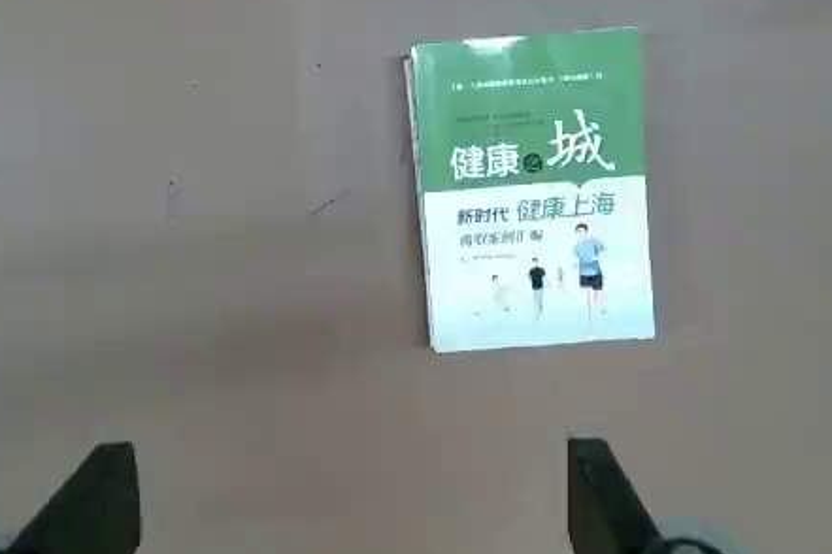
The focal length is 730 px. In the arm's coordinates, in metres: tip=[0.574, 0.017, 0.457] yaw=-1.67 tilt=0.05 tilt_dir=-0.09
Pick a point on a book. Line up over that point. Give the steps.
Book: pixel (523, 123)
Where the gripper would land: (391, 217)
Offset right in the image ≈ 0.102 m
Offset up in the image ≈ 0.075 m
Image right, in the arm's axes = (cos(yaw), sin(yaw)) = (cos(-1.67), sin(-1.67)) = (-0.099, -0.995)
Image up, in the arm's axes = (-sin(yaw), cos(yaw)) = (0.995, -0.099)
Move = offset right · image right + offset up · image up = 0.102 · (-0.099, -0.995) + 0.075 · (0.995, -0.099) = (0.065, -0.109) m
Goal = tip + move = (0.574, 0.017) + (0.065, -0.109) = (0.639, -0.092) m
Length of the move = √(0.065² + (-0.109)²) = 0.127 m
Lined up before moving (within 0.02 m)? 0.127 ≥ 0.02, so no
